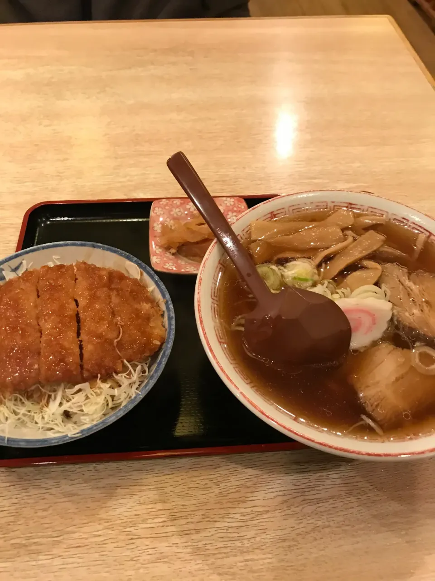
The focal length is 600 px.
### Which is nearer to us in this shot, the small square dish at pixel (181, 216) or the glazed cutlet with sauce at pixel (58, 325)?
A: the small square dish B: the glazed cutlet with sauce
B

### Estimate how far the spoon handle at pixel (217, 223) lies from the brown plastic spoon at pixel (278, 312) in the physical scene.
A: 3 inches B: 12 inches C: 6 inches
A

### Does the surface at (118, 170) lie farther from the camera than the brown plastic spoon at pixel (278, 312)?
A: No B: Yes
B

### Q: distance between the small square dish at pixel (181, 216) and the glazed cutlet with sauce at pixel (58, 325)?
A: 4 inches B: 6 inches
B

